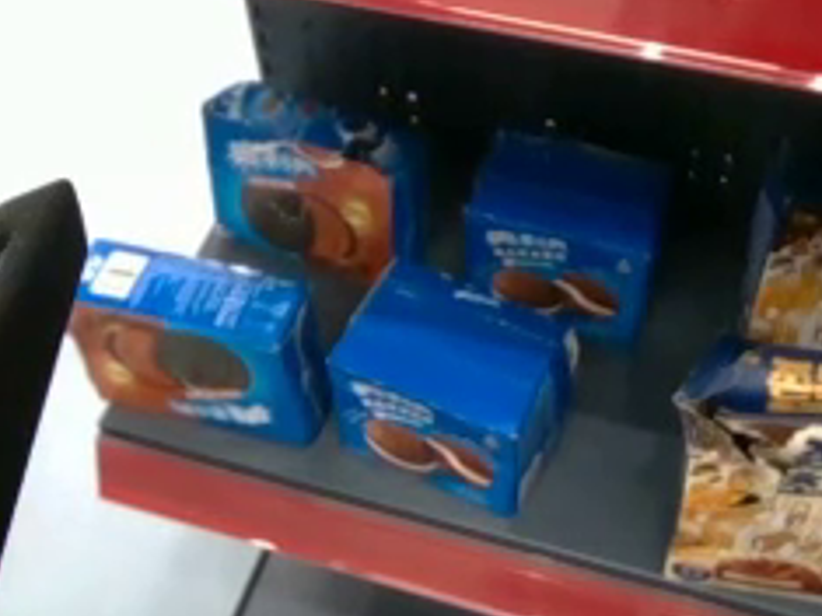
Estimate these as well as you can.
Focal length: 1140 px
**Question:** Going by the picture, should the blue box at (564, 208) be shifted left or right to make it more off-centre?
**Answer:** right

**Question:** Suppose the image is mirrored across its vertical midline. Is the blue box at (564, 208) then left or right of centre?
**Answer:** left

